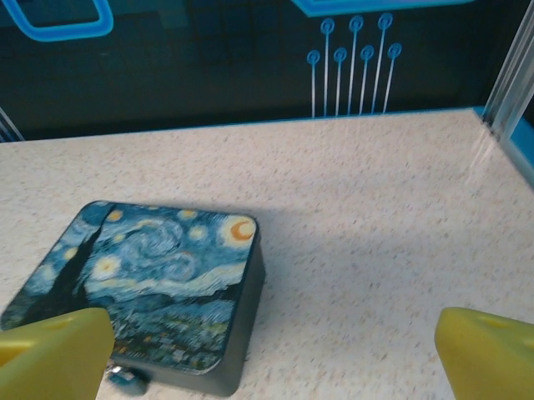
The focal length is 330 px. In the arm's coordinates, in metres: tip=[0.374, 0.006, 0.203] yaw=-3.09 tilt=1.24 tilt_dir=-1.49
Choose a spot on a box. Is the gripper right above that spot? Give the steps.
Box: at (143, 284)
Going straight down, the gripper lands: below the picture
Error right in the picture ≈ -0.107 m
Error up in the picture ≈ 0.086 m
Picture right, in the arm's axes = (cos(yaw), sin(yaw)) = (cos(-3.09), sin(-3.09)) = (-0.999, -0.052)
Picture up, in the arm's axes = (-sin(yaw), cos(yaw)) = (0.052, -0.999)
Move = error right × picture right + error up × picture up = -0.107 × (-0.999, -0.052) + 0.086 × (0.052, -0.999) = (0.111, -0.080) m
New position = tip + move = (0.374, 0.006) + (0.111, -0.080) = (0.485, -0.074) m
Distance to move = √(0.111² + (-0.080)²) = 0.137 m
Lined up (within 0.02 m)? 0.137 ≥ 0.02, so no
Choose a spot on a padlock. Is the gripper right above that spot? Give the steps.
Padlock: at (126, 381)
Going straight down, the gripper lands: below the picture
Error right in the picture ≈ -0.124 m
Error up in the picture ≈ 0.034 m
Picture right, in the arm's axes = (cos(yaw), sin(yaw)) = (cos(-3.09), sin(-3.09)) = (-0.999, -0.052)
Picture up, in the arm's axes = (-sin(yaw), cos(yaw)) = (0.052, -0.999)
Move = error right × picture right + error up × picture up = -0.124 × (-0.999, -0.052) + 0.034 × (0.052, -0.999) = (0.126, -0.028) m
New position = tip + move = (0.374, 0.006) + (0.126, -0.028) = (0.500, -0.022) m
Distance to move = √(0.126² + (-0.028)²) = 0.129 m
Lined up (within 0.02 m)? 0.129 ≥ 0.02, so no
